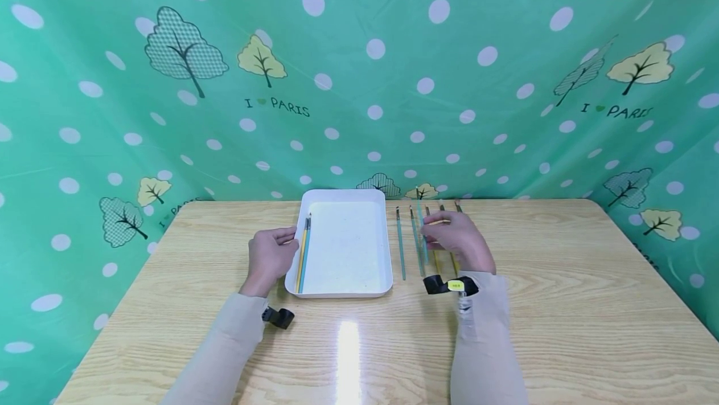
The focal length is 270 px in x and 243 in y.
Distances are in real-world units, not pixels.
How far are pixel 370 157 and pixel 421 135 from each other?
10.7 cm

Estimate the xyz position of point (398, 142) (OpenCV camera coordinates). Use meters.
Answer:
(0.074, -0.124, 0.496)

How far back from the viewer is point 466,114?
17.54 inches

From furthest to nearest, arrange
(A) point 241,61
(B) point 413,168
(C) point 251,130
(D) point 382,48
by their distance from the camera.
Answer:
(B) point 413,168 → (C) point 251,130 → (A) point 241,61 → (D) point 382,48

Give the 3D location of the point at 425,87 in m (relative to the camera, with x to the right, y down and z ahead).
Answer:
(0.102, -0.198, 0.411)

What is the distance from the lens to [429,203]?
635 millimetres

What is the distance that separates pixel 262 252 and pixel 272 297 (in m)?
0.117

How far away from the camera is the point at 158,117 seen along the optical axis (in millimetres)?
472

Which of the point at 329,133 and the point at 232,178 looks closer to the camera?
the point at 329,133

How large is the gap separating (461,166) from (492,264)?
0.831ft

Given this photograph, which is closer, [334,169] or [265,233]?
[265,233]

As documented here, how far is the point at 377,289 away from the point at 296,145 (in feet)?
1.112

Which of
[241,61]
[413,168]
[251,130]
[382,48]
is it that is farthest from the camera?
[413,168]

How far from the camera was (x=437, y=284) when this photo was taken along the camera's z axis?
1.227 ft

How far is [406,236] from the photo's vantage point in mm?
567

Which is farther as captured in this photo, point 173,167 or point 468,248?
point 173,167

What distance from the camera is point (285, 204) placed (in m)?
0.640

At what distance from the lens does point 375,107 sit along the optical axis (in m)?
0.437

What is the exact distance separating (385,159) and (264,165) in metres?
0.250

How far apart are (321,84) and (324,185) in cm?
26.5

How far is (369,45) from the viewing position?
0.367 m

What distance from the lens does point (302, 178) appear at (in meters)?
0.597

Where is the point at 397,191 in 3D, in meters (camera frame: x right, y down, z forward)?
(0.089, -0.029, 0.618)
